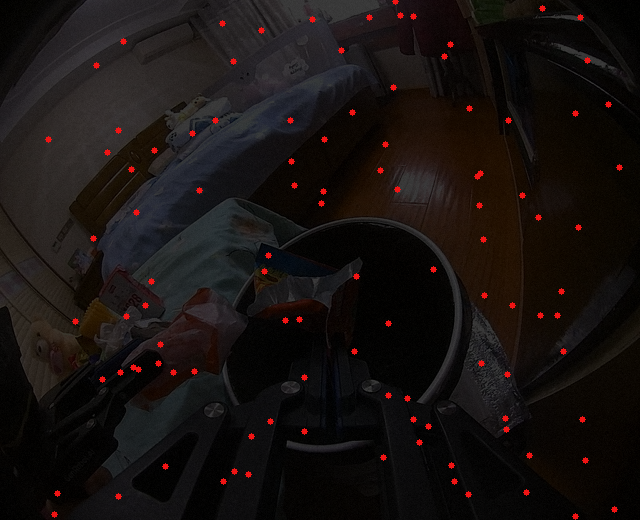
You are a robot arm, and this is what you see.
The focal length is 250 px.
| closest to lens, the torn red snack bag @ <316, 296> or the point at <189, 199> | torn red snack bag @ <316, 296> |
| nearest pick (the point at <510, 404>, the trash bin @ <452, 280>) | trash bin @ <452, 280> |
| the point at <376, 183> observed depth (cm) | 106.8 |
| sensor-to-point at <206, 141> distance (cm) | 127.2 |
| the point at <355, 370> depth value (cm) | 9.1 |
